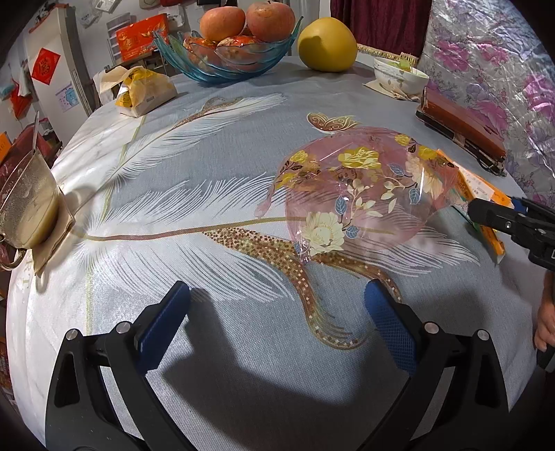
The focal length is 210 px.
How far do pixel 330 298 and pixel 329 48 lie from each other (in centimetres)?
42.4

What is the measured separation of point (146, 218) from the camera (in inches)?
5.69

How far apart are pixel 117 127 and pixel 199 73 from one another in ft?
0.553

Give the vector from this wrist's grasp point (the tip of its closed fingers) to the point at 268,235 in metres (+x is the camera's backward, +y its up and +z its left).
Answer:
(-0.006, 0.027, 0.006)

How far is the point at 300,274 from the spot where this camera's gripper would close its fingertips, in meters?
0.017

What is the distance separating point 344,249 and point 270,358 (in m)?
0.079

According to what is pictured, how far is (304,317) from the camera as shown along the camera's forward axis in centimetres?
10.6

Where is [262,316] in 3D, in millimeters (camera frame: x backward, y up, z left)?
(-107, -50, 9)

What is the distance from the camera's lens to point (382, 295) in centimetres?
8.9

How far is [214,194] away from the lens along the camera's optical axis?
15.7 centimetres

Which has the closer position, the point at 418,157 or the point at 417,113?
the point at 418,157

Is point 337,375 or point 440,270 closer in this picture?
point 337,375

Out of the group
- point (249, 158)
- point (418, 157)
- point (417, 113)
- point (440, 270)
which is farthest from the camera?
point (417, 113)

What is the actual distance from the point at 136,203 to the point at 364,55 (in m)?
0.932

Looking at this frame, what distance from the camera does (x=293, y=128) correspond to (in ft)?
0.691

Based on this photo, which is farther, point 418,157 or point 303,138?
point 303,138

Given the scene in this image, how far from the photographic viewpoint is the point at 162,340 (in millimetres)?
72

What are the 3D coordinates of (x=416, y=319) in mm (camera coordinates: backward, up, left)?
(-69, -40, -57)

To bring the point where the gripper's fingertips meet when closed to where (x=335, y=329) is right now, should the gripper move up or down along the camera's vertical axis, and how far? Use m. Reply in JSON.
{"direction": "down", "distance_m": 0.022}

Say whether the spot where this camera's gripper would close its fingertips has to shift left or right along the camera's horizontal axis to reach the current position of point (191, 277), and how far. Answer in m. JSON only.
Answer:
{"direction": "left", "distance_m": 0.052}

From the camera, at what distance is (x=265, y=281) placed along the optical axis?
0.389 ft

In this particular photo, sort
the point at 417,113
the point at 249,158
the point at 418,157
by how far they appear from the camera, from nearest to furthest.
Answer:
the point at 418,157, the point at 249,158, the point at 417,113

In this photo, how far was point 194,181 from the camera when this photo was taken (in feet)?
0.543

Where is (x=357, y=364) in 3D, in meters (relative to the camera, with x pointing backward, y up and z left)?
(-0.089, -0.075, -0.042)

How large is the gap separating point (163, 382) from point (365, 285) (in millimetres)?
130

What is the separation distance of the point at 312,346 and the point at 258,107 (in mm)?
260

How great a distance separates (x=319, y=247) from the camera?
0.377ft
